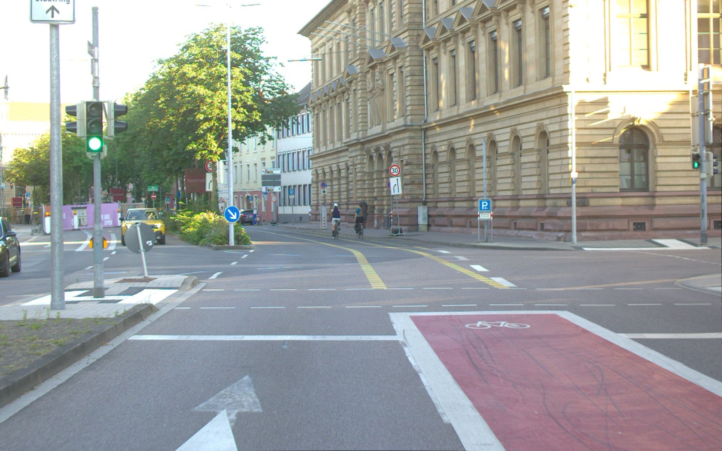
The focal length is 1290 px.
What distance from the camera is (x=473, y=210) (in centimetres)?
6208

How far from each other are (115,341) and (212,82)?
145 feet

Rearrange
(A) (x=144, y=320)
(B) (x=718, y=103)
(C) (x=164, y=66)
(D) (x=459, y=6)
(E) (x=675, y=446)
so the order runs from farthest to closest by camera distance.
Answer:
1. (D) (x=459, y=6)
2. (C) (x=164, y=66)
3. (B) (x=718, y=103)
4. (A) (x=144, y=320)
5. (E) (x=675, y=446)

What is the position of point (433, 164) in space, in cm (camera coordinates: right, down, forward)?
(407, -301, 6957)

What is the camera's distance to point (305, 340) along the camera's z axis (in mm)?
14427

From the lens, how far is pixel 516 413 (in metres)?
9.47

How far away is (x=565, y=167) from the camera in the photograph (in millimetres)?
49556

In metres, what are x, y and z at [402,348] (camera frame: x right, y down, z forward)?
(0.47, 1.34, 13.66)

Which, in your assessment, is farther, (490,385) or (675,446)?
(490,385)

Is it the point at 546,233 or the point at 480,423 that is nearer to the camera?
the point at 480,423

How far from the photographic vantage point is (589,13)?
158 feet

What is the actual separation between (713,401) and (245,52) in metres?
48.5

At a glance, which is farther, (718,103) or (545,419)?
(718,103)

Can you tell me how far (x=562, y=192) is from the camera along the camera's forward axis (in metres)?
50.1

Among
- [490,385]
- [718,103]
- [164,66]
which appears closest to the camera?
[490,385]

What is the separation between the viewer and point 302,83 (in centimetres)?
5753

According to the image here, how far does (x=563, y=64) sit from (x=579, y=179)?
4943 mm

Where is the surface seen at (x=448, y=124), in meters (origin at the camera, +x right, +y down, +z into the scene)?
(4.65, -4.98, 67.03)

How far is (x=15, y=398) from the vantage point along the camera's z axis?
31.6ft

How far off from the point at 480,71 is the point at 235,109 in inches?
505

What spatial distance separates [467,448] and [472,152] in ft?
180

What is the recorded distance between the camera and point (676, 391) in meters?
10.6

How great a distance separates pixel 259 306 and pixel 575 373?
318 inches
